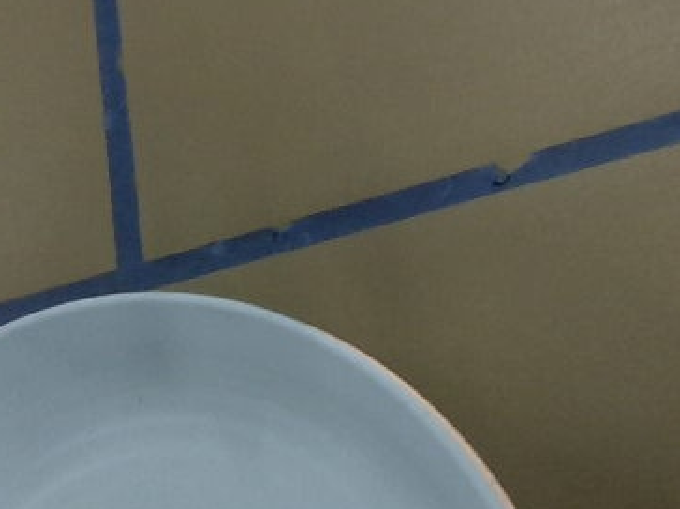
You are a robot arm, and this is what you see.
What's the range from the camera to point (512,283) (metres)? No need to be exact.
Somewhere near 0.25 m.
What is the depth value of point (293,307) (metres)? No need to be exact.
Roughly 0.27 m from the viewpoint.
What's the distance from my viewpoint to point (371,126) (metres)? No need to be exact.
About 0.28 m from the camera.
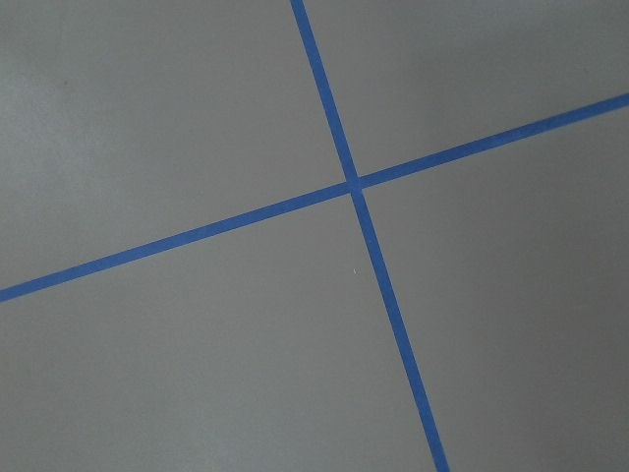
What's the range from the camera to point (427,445) (metres)? No need to be exact.
Somewhere near 0.36 m.
What is the depth value of point (86,196) (metres)? No need to be exact.
Roughly 0.38 m from the viewpoint.
What's the distance from my viewpoint to point (459,348) (metres)? No need to be exact.
About 0.36 m from the camera.
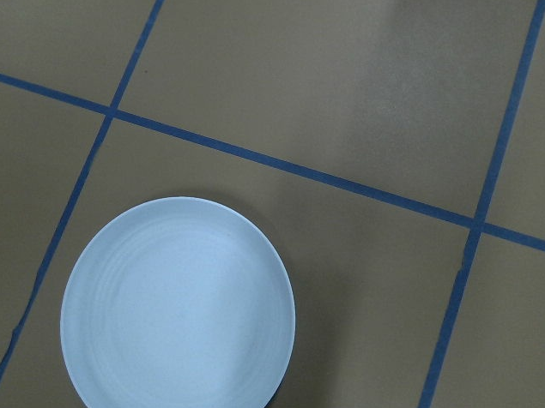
What's the range from the camera to point (461,374) (metres)? No need to be exact.
Somewhere near 0.35 m.
What is the depth value of point (240,100) (metres)? No need to be exact.
Roughly 0.43 m from the viewpoint.
What's the distance from my viewpoint to point (396,169) (metres)? No need to be exact.
About 0.39 m from the camera.
